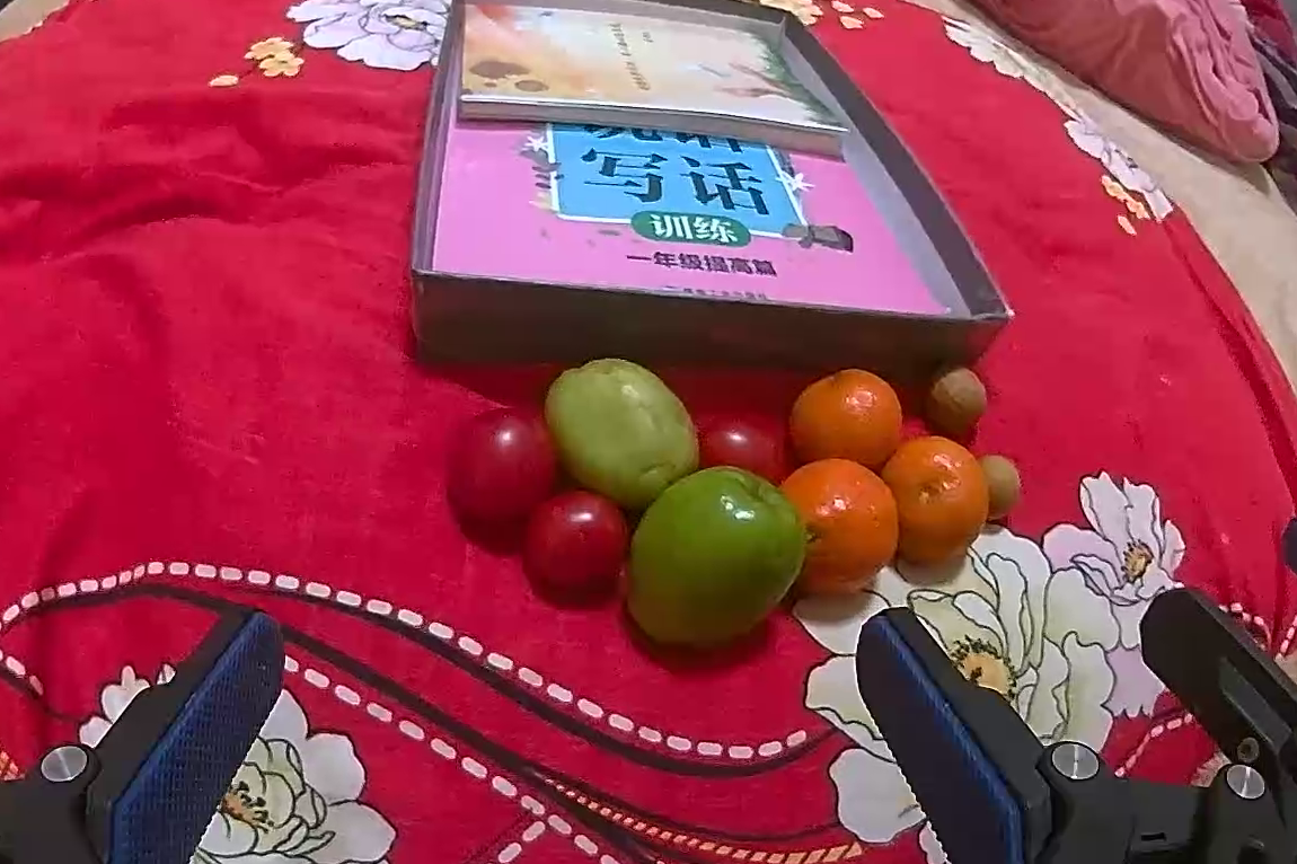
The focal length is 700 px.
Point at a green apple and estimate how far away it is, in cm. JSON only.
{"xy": [713, 570], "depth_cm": 17.0}
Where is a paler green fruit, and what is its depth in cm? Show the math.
Position in the image: (620, 432)
Opposite edges: (565, 470), (670, 390)
Apparent span = √((670 − 565)² + (470 − 390)²) = 132 px
Actual span ≈ 3.8 cm
Depth = focal length × actual span / apparent span = 700 × 3.8 / 132 = 20.2 cm
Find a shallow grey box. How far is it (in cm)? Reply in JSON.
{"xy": [694, 327], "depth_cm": 22.3}
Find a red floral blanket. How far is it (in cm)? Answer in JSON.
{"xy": [85, 342], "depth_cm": 20.8}
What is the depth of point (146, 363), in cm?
20.6
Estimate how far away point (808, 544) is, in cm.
18.8
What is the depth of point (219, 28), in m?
0.34
